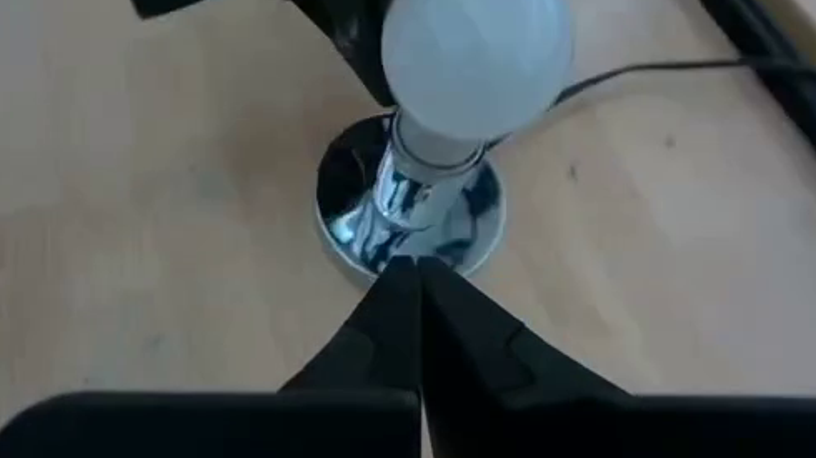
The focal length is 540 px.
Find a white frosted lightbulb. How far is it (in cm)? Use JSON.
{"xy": [477, 34], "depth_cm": 15.8}
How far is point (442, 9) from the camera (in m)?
0.160
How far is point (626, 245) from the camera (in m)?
0.294
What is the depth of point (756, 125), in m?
0.340
